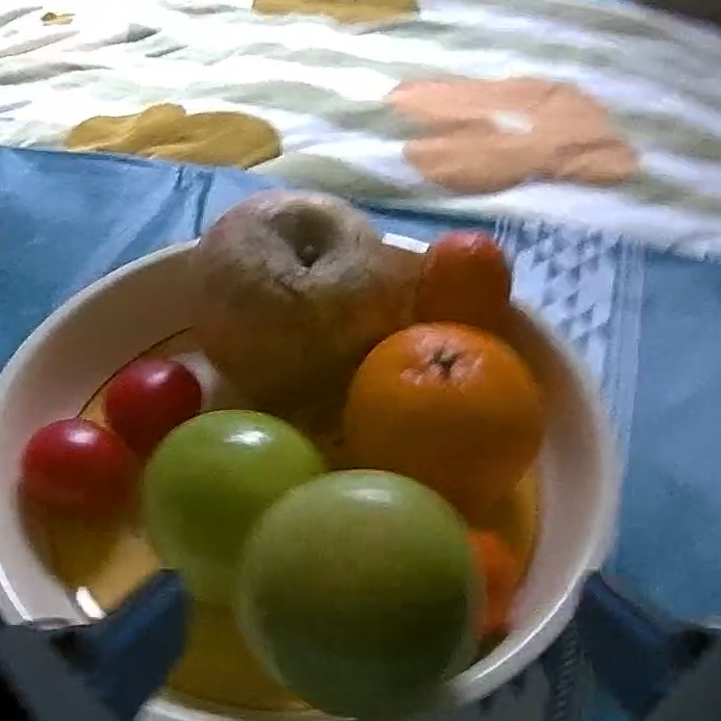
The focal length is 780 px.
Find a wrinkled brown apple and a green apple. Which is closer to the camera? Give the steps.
Wrinkled brown apple: pixel (301, 283), depth ≈ 23.4 cm
Green apple: pixel (358, 602), depth ≈ 13.5 cm
Depths: 13.5 < 23.4
Closer to the camera: green apple
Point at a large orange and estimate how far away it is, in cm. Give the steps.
Position in the image: (445, 410)
Edges: (357, 370), (537, 451)
Size in pixels = √((537 − 357)² + (451 − 370)²) = 197 px
True size ≈ 5.8 cm
Distance = focal length × true size ÷ size in pixels = 780 × 5.8 ÷ 197 = 23.0 cm
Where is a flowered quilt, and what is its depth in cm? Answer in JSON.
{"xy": [405, 85], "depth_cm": 87.3}
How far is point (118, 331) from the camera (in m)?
0.280
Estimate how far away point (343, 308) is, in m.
0.239
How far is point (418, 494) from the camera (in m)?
0.146
